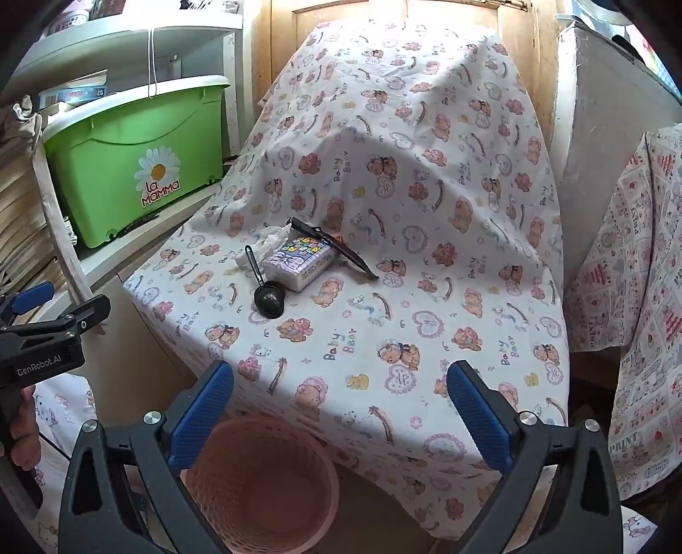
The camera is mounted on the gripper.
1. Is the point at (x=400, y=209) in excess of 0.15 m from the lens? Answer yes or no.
yes
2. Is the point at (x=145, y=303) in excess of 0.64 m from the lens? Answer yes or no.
no
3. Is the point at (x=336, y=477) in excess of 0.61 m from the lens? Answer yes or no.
no
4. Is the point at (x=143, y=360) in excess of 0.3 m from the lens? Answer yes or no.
yes
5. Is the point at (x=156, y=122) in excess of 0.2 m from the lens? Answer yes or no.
yes
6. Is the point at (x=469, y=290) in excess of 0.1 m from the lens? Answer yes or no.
yes
